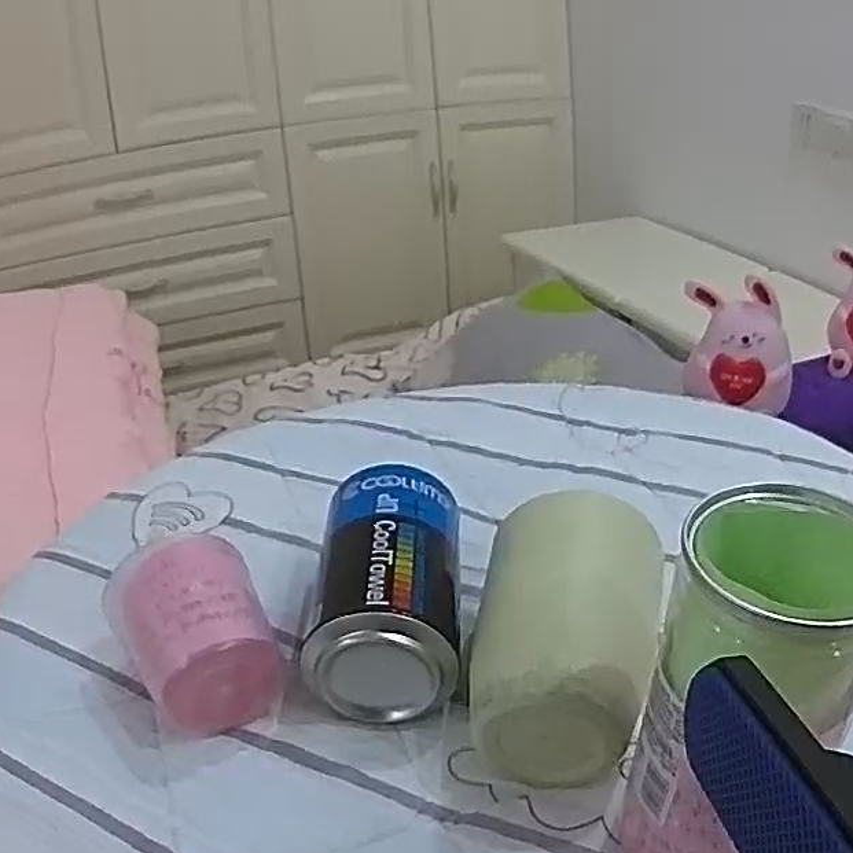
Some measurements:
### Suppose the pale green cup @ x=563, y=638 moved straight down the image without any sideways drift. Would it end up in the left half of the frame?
no

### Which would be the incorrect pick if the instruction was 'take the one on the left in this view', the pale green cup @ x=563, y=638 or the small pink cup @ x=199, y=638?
the pale green cup

